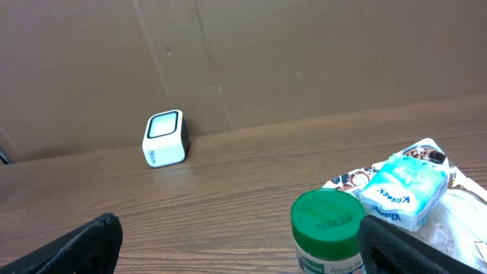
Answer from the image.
how far ahead of the gripper tips is the teal packet along its axis
Answer in a sentence. Answer: Counting only the direction the gripper points, the teal packet is ahead of the jaw tips by 10.5 cm.
How far off is the jar from whoever took this picture? Answer in a sentence. Answer: Measured from the camera, the jar is 22.2 cm away.
Would a move to the left bring the gripper in line with the jar? Yes or no? Answer: no
